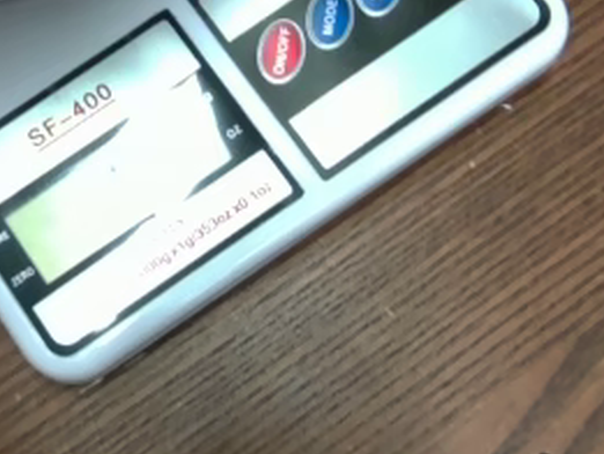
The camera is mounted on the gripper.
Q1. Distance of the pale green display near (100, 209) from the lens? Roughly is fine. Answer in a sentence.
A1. The pale green display near (100, 209) has a depth from the camera of 17 cm.

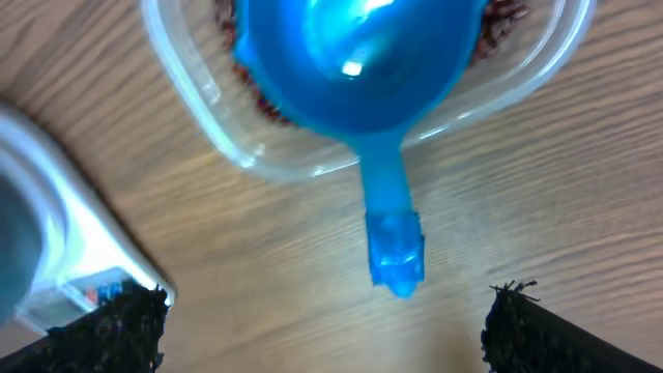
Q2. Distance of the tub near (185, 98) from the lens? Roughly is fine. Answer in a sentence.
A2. The tub near (185, 98) has a depth from the camera of 22 cm.

